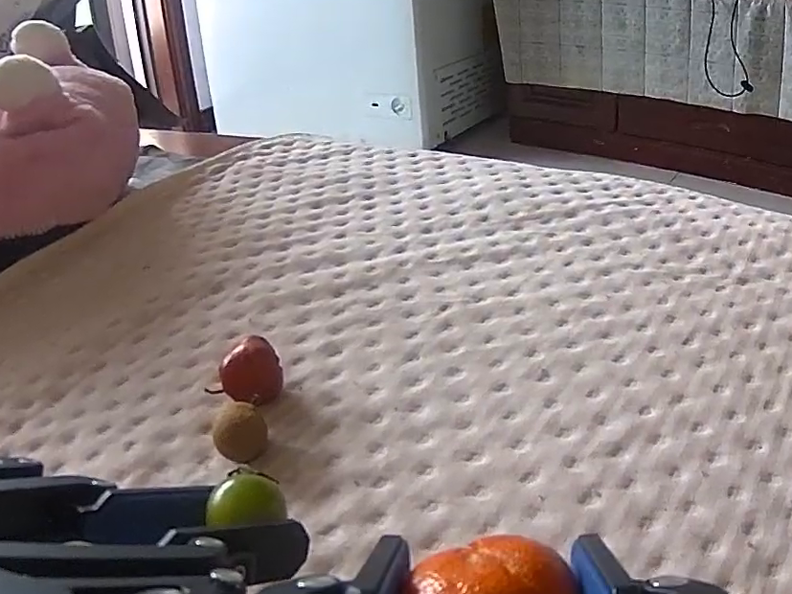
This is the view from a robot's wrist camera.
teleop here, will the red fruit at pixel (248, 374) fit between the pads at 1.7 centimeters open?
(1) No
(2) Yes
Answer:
(1)
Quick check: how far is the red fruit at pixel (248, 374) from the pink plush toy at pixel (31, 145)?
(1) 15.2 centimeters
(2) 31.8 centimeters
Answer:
(2)
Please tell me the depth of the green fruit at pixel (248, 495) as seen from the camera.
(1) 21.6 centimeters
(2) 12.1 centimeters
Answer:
(1)
